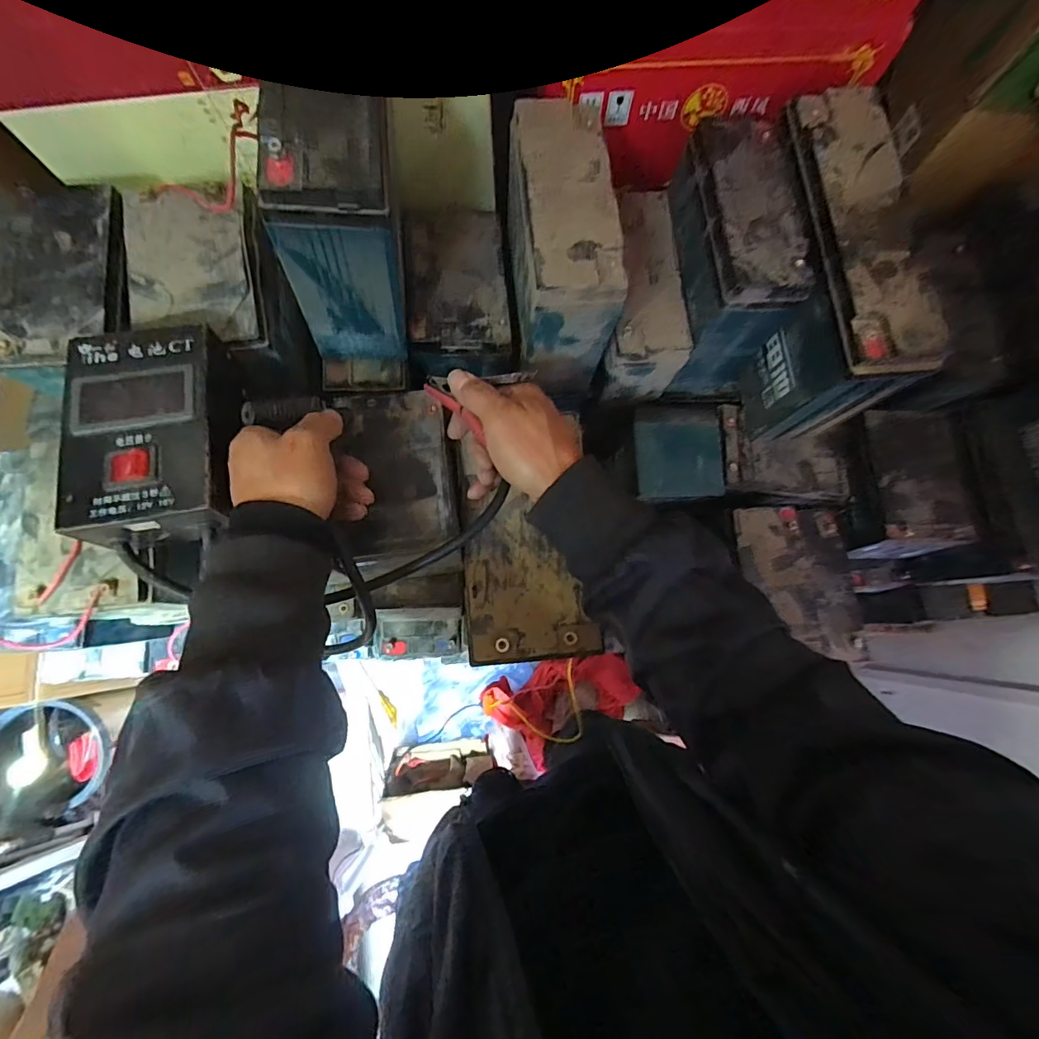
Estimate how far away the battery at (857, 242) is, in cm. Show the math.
Edge pixels: (844, 89), (844, 421)
Physical size ~ 31.5 cm
Size in pixels = 421 - 89 = 332 px
Focal length ~ 480 px
Depth = focal length * physical size / size in pixels = 480 * 31.5 / 332 = 45.5 cm
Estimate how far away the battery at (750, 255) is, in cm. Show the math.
Edge pixels: (731, 117), (727, 392)
Physical size ~ 27.4 cm
Size in pixels = sqrt((731 - 727)**2 + (392 - 117)**2) = 275 px
Depth = focal length * physical size / size in pixels = 480 * 27.4 / 275 = 47.8 cm
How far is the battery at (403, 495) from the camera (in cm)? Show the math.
Edge pixels: (381, 394), (407, 562)
Physical size ~ 15.9 cm
Size in pixels = sqrt((407 - 381)**2 + (562 - 394)**2) = 170 px
Depth = focal length * physical size / size in pixels = 480 * 15.9 / 170 = 44.9 cm
